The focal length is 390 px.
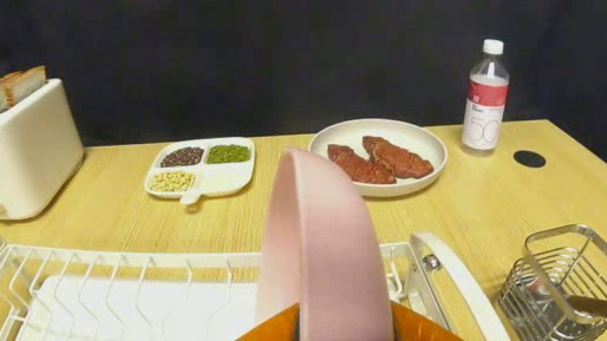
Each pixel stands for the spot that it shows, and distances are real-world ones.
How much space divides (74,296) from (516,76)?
0.802 meters

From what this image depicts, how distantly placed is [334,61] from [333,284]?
0.606 meters

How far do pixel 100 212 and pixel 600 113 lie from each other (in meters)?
0.959

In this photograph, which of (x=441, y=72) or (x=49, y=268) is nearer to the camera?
(x=49, y=268)

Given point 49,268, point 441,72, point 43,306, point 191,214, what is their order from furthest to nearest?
point 441,72 → point 191,214 → point 49,268 → point 43,306

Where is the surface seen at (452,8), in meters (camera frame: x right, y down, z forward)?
(0.258, -0.325, 0.587)

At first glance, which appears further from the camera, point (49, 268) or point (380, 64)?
point (380, 64)

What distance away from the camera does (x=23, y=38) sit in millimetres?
618

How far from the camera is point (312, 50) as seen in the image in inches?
25.20

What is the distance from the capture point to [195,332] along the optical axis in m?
0.283

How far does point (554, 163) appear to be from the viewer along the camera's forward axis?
0.515 meters

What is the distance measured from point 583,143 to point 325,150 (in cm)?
61.4

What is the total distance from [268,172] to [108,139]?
425 mm

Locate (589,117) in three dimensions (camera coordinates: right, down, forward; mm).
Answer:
(625, -126, 673)

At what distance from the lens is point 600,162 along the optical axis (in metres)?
0.501

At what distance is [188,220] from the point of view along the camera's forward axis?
17.30 inches

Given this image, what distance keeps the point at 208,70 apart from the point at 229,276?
1.536 ft

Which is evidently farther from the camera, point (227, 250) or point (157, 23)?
point (157, 23)

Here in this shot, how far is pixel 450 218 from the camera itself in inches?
16.33

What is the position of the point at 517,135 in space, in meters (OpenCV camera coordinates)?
(0.388, -0.070, 0.624)

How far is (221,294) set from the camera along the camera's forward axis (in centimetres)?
32.5

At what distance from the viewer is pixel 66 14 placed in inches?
23.40

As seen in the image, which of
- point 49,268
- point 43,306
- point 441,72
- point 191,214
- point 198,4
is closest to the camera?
point 43,306
